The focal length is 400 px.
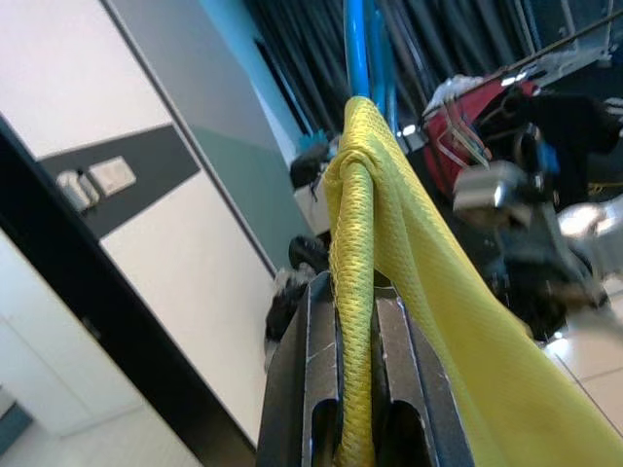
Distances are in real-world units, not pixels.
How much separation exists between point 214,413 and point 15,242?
615mm

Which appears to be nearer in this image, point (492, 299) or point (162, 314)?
point (492, 299)

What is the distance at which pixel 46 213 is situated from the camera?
85.8 centimetres

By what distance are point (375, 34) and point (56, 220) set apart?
931mm

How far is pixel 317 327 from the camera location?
0.246 ft

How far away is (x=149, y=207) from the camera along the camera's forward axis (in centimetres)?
112.3

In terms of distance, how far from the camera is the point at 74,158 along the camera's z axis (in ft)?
3.09

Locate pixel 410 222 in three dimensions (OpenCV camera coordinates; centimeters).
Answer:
(2.7, -0.3, 11.4)

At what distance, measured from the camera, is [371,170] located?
98 millimetres

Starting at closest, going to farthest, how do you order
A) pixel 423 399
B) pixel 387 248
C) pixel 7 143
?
pixel 423 399 < pixel 387 248 < pixel 7 143

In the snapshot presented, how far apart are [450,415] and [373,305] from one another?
24 millimetres

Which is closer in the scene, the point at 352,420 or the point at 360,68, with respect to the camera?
the point at 352,420

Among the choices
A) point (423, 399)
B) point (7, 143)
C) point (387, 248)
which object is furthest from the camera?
point (7, 143)

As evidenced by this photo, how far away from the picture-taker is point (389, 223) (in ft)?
0.34

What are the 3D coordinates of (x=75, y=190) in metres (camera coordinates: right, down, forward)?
(-0.548, -0.094, 0.899)

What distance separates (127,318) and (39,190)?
341 mm

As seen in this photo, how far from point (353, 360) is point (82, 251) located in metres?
0.97

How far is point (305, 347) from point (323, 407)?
0.01 m

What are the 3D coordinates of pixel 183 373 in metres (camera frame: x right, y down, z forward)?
(-0.324, 0.349, 0.970)

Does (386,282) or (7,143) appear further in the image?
(7,143)

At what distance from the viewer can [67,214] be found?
865 mm

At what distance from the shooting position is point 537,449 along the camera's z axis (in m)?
0.13

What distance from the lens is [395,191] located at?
10.4 centimetres
